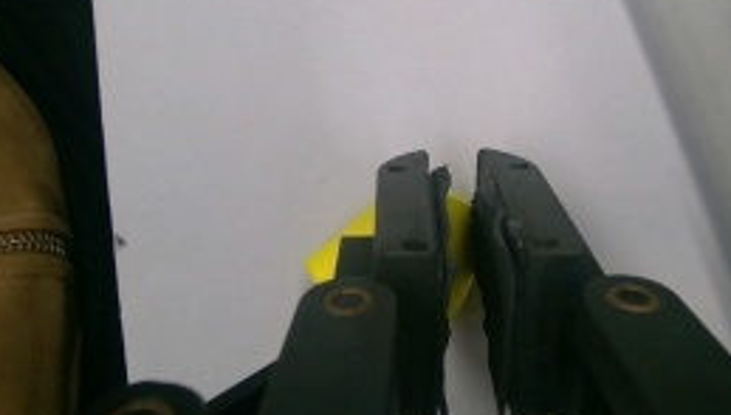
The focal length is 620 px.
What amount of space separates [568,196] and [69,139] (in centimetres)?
20.8

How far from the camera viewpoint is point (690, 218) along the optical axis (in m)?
0.107

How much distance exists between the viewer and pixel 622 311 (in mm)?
64

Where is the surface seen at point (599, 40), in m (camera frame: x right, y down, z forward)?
(0.046, -0.033, 0.116)

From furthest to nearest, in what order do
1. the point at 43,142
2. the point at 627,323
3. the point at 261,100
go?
the point at 43,142
the point at 261,100
the point at 627,323

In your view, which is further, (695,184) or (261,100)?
(261,100)

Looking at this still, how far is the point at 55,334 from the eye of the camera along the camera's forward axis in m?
0.194

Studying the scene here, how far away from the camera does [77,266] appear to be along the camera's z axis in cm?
22.2

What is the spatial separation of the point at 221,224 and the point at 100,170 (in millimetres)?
138

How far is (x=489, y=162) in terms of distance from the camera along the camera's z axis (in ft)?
0.315

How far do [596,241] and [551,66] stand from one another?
35mm

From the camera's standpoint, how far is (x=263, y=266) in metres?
0.126

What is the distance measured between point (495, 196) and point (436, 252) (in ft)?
0.060

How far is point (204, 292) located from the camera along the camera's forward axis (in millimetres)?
128

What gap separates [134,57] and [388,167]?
7.9cm

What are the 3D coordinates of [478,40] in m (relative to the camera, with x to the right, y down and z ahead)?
(0.023, -0.034, 0.123)

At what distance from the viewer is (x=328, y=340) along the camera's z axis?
6.3 centimetres

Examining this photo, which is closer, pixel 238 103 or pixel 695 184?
pixel 695 184

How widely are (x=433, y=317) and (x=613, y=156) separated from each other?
58mm

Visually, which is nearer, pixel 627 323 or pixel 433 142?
pixel 627 323

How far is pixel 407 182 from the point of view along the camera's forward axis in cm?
9.0

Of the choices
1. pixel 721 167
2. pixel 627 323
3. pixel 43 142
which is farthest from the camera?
pixel 43 142

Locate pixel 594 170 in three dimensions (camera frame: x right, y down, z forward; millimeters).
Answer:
(43, -7, 113)
